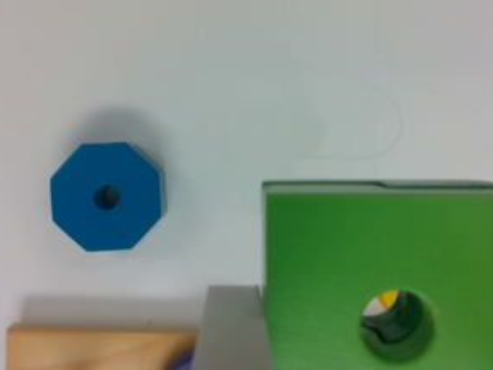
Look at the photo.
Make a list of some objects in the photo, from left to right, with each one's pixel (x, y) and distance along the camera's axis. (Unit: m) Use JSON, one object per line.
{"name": "wooden board", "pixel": [29, 346], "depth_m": 0.347}
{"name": "blue octagonal block", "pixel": [106, 196], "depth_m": 0.360}

